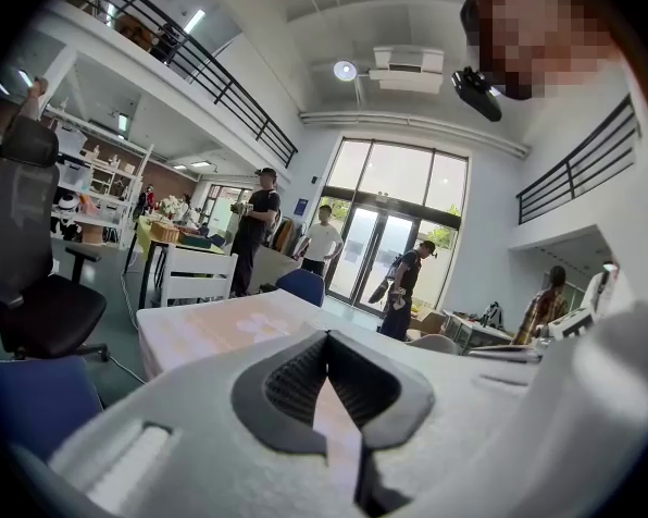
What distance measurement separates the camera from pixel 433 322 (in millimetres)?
2347

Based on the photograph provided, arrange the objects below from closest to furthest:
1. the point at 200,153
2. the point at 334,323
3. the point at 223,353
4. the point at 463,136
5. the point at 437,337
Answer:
the point at 223,353
the point at 334,323
the point at 437,337
the point at 463,136
the point at 200,153

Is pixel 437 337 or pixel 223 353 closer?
pixel 223 353

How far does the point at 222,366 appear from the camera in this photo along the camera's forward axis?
280 mm

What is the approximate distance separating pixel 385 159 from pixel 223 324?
188.97 inches

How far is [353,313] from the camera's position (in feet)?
11.293

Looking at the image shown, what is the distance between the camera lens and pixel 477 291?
2571mm

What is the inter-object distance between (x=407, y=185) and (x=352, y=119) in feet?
7.652

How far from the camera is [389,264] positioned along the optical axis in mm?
3582

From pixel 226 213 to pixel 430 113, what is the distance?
6.819 m

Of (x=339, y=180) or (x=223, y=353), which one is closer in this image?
(x=223, y=353)

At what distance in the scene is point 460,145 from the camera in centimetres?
275.2

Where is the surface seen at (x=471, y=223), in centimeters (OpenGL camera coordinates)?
(312.3, 72.2, -272.2)

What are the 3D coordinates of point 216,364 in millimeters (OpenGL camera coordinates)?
(-224, -222, -278)

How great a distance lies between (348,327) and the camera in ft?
2.372

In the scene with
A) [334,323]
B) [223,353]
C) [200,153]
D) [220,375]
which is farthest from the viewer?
[200,153]

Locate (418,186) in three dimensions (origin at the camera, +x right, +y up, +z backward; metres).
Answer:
(2.280, 1.744, -3.433)

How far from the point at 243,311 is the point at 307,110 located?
5766mm

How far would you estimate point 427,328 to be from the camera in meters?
2.369

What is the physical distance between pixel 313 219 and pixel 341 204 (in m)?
0.858

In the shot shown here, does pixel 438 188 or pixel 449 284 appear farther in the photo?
pixel 438 188

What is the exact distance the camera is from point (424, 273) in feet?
10.823

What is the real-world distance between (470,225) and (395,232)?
1.675 m
